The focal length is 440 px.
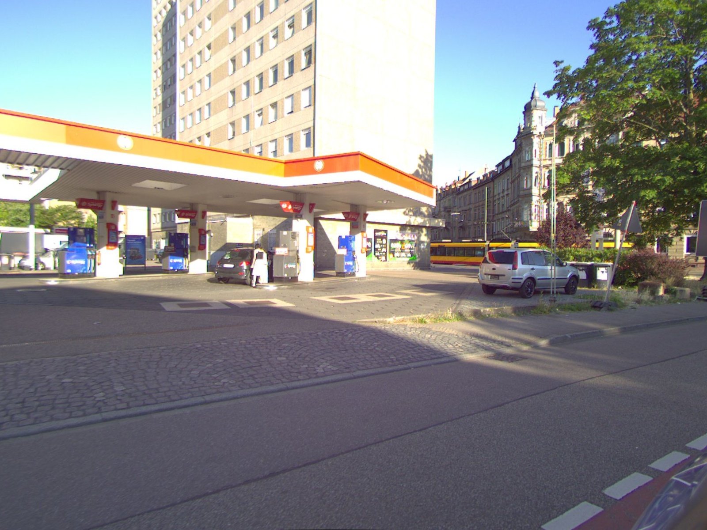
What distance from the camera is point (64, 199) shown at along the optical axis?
20961 mm

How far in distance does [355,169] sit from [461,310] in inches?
248

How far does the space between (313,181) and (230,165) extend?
2.82m

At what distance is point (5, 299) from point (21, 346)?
6444 millimetres

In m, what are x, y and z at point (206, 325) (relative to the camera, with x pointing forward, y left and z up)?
(8.41, 2.87, -1.13)

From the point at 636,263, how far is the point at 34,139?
67.7 ft

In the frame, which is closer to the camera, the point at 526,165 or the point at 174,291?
the point at 174,291

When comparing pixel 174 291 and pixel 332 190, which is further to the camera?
pixel 332 190

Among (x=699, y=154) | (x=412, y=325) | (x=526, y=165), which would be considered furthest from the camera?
(x=526, y=165)

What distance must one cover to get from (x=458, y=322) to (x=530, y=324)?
1.56m

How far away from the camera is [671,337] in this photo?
893 centimetres

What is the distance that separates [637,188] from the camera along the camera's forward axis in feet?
83.8

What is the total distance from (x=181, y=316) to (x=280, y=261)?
7651 millimetres

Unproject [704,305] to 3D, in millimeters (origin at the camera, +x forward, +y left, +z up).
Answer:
(13664, -10506, -1169)

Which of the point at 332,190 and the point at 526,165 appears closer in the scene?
the point at 332,190

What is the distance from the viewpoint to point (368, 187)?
16654 mm

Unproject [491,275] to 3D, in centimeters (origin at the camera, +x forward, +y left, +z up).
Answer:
(1451, -447, -34)

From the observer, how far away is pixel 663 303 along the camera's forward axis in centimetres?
1368

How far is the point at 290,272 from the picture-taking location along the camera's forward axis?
16.8m

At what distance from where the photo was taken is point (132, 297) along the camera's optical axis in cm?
1206

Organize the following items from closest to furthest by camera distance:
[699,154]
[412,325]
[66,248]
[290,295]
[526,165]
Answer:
1. [412,325]
2. [290,295]
3. [66,248]
4. [699,154]
5. [526,165]

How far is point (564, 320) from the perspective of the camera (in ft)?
33.5

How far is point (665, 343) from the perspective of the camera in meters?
8.34
